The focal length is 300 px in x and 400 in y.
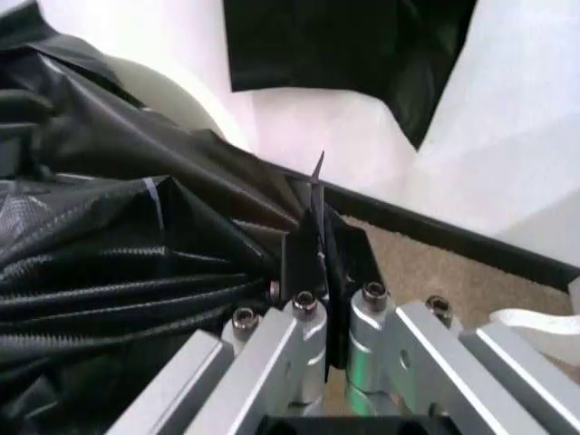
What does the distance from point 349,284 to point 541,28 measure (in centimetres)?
38.6

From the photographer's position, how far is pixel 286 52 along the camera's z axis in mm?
386

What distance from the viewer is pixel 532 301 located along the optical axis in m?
0.526

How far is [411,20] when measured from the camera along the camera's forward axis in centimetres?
30.8

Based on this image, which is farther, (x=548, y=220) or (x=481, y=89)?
(x=548, y=220)

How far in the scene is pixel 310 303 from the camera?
0.087m

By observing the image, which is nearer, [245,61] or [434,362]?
[434,362]

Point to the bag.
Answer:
(109,246)

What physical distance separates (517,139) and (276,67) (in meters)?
0.340

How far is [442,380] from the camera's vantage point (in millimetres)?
65

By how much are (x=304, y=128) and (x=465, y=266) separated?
0.359 m

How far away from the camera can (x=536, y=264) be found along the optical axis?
0.526 m

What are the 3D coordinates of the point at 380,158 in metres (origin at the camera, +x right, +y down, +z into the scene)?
(0.152, -0.077, 0.486)

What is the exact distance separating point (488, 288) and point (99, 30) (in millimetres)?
758

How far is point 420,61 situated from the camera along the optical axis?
0.316 m

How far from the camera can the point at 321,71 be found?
401 millimetres

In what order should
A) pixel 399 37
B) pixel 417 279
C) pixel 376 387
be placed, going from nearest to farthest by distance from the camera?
pixel 376 387 < pixel 399 37 < pixel 417 279

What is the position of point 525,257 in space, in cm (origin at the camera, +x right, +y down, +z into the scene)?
(42.7, 5.1, 52.6)
